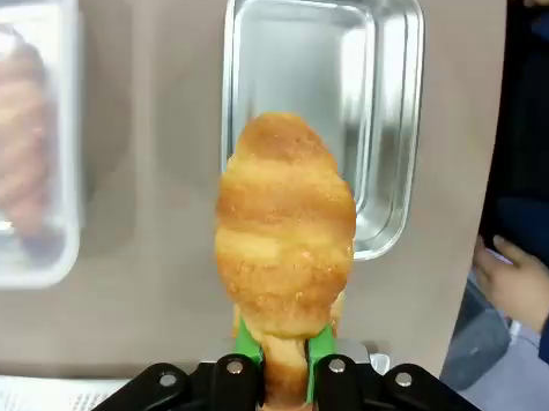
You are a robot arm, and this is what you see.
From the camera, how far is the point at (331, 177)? Roughly 11.5 cm
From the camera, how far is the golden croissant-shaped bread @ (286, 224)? Roughly 10.9 cm
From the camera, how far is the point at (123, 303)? Roughly 30.8 cm
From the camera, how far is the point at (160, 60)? Roughly 26.4 cm
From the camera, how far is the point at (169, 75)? Roughly 26.9 cm
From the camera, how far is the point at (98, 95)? Roughly 26.1 cm
